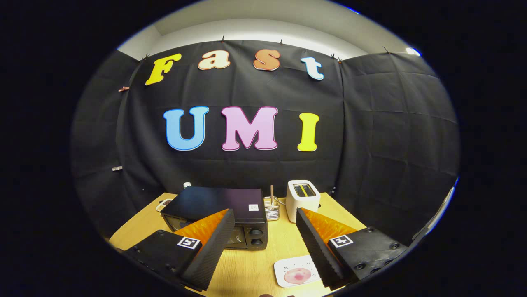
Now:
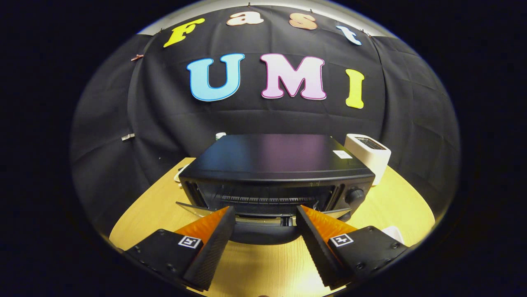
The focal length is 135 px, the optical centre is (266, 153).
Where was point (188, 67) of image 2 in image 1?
[164, 115]
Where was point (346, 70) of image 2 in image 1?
[300, 114]
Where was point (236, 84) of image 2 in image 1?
[202, 137]
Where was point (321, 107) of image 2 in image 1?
[273, 155]
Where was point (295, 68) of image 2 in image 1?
[250, 121]
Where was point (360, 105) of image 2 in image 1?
[313, 148]
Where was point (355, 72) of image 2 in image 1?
[309, 115]
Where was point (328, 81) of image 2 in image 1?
[281, 130]
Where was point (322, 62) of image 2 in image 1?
[275, 111]
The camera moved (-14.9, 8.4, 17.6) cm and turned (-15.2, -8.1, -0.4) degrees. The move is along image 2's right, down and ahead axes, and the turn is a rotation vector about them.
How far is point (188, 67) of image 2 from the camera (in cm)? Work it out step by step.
Same point in image 1: (164, 115)
Lens distortion: too large to triangulate
Depth by eye ≈ 53.1 cm
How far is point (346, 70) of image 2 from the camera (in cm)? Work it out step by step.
Same point in image 1: (300, 114)
Lens distortion: too large to triangulate
Depth by eye ≈ 60.2 cm
